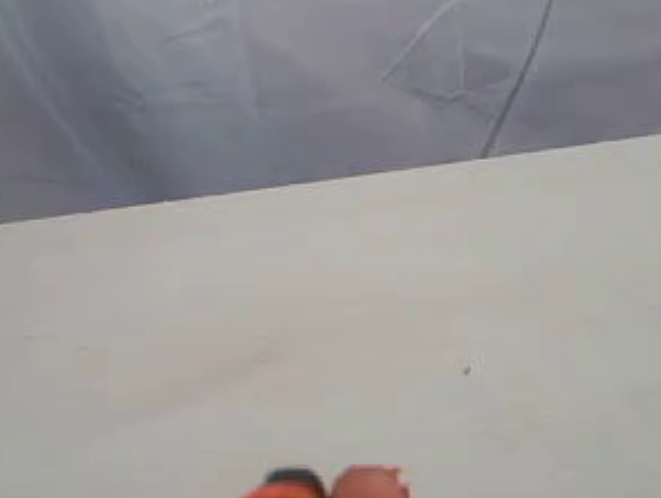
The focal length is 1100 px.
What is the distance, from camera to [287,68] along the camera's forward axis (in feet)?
2.72

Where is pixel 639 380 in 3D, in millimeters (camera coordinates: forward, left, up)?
(471, -131, -56)

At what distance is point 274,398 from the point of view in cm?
49.5

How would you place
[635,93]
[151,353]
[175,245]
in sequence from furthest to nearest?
[635,93] → [175,245] → [151,353]

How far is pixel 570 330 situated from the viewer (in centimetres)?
51.2

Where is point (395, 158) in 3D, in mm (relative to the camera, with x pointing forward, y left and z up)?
(857, -51, 71)

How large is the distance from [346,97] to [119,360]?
1.176 ft

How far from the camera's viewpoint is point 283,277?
1.955 feet

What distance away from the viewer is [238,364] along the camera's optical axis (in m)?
0.52

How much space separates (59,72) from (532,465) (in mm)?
553

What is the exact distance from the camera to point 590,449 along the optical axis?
435 millimetres

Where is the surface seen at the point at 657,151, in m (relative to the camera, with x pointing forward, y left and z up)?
(0.679, -0.200, 0.060)

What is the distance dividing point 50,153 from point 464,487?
0.56 metres

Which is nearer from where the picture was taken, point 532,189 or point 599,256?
point 599,256

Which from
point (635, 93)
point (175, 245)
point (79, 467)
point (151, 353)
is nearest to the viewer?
point (79, 467)

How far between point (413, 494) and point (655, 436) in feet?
0.32

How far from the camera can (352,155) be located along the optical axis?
2.811 feet

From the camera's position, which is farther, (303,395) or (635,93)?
(635,93)

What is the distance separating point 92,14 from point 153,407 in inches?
16.39

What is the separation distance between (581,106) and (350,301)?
0.35 m

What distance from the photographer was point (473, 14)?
0.81 m

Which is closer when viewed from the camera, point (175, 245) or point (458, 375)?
point (458, 375)

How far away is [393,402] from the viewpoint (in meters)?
0.48
